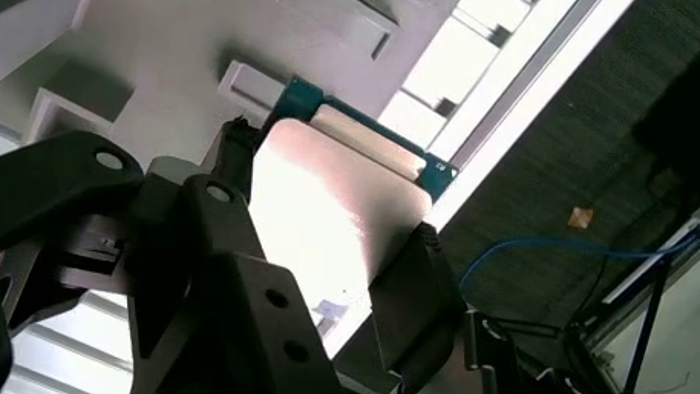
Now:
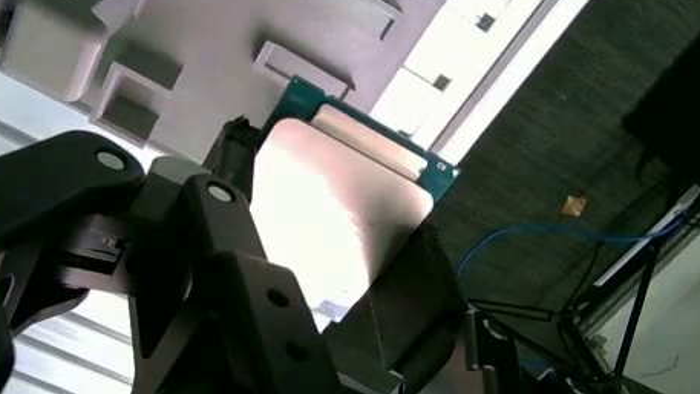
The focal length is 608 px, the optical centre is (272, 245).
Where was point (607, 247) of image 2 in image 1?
[614, 260]
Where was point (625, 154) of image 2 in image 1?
[635, 163]
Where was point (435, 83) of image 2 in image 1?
[438, 108]
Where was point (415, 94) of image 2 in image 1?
[416, 120]
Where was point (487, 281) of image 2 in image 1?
[489, 295]
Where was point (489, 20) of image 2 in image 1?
[504, 34]
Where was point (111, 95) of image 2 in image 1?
[41, 127]
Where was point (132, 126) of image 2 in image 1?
hidden
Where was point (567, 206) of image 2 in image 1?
[573, 217]
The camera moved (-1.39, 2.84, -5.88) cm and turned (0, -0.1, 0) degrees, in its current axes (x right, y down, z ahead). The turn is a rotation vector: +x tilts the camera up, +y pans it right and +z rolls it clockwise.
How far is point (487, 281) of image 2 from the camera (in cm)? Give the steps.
Match in image 1: (489, 295)
Lens distortion: small
Corrected for the turn = (489, 295) rotated by (0, 0.1, 0) degrees = (490, 295)
Disparity in y = 295 - 281 = 14 px
Pixels from centre = 295 - 245 = 50 px
Depth = (focal length * move down - pixels from centre * move ahead) / disparity = (608 * 2.84 - 50 * (-5.88)) / 14 = (1726.72 - (-294)) / 14 = 2020.72 / 14 = 144.3 cm
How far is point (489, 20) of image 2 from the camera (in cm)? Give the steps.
Match in image 1: (504, 34)
Lens distortion: small
Corrected for the turn = (504, 34) rotated by (0, 0.1, 0) degrees = (505, 34)
Disparity in x = 505 - 489 = 16 px
Pixels from centre = 505 - 272 = 233 px
Depth = (focal length * move right - pixels from centre * move ahead) / disparity = (608 * (-1.39) - 233 * (-5.88)) / 16 = (-845.12 - (-1370.04)) / 16 = 524.92 / 16 = 32.8 cm
